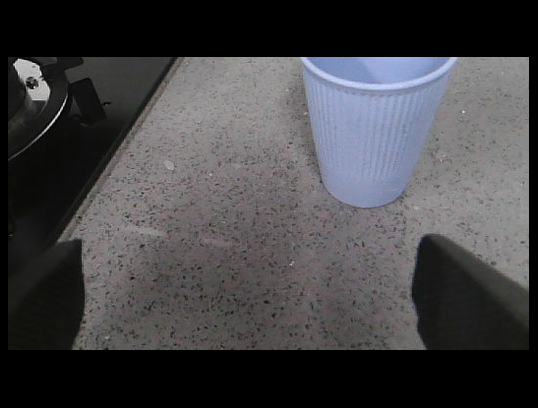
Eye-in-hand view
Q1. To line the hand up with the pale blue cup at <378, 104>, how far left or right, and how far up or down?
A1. Right by 0.061m; up by 0.007m

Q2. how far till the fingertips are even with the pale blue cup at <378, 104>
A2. About 0.123m

